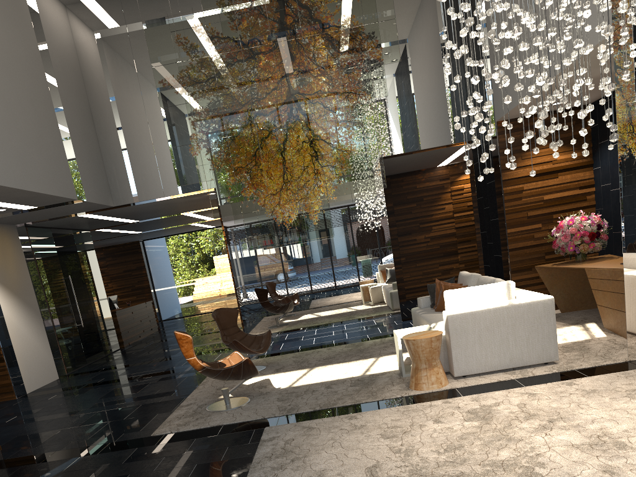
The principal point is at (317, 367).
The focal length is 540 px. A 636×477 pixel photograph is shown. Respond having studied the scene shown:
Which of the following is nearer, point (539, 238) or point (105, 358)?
point (539, 238)

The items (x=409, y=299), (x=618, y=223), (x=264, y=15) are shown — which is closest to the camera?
(x=618, y=223)

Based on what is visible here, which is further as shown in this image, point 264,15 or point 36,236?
point 36,236

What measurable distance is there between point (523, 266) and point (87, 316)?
8.71 metres

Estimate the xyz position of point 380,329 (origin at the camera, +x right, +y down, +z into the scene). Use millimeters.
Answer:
(1066, -643, 9143)

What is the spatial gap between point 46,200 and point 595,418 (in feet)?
24.2

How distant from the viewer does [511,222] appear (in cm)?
779

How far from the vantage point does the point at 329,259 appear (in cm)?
934

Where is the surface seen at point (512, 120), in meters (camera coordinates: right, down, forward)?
(2.73, -3.46, 7.51)

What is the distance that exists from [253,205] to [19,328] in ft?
14.7

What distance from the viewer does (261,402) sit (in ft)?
19.0

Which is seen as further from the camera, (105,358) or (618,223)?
(105,358)

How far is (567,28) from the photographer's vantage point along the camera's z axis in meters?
2.75

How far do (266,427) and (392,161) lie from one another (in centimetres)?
670

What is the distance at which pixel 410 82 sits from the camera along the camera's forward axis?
8691 mm

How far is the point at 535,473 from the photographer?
3149 mm

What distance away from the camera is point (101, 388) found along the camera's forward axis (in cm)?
823

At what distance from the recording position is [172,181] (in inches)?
359

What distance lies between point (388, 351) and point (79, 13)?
24.2 feet

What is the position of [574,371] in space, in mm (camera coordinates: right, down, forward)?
(2387, 37, 4989)

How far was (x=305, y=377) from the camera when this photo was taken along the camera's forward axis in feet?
21.5

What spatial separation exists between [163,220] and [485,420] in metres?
10.8

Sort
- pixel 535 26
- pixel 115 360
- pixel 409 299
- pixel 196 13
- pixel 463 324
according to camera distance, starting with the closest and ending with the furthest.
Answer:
pixel 535 26, pixel 463 324, pixel 196 13, pixel 115 360, pixel 409 299
